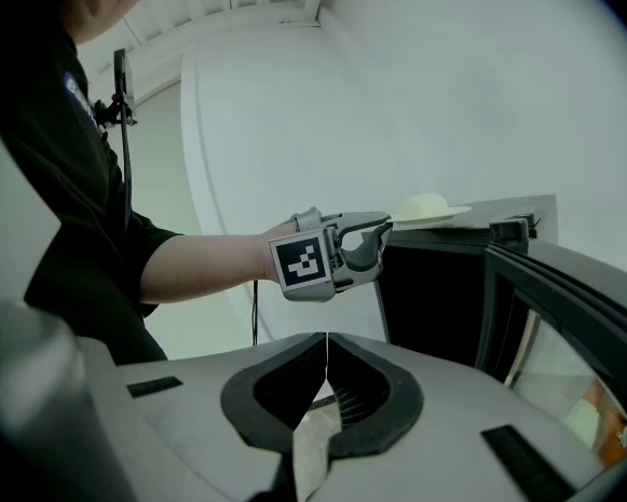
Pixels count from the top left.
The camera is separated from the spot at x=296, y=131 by 27 in.
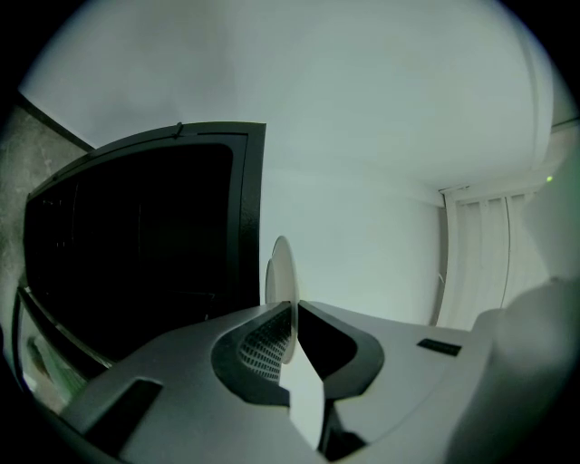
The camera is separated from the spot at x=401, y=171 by 29 in.
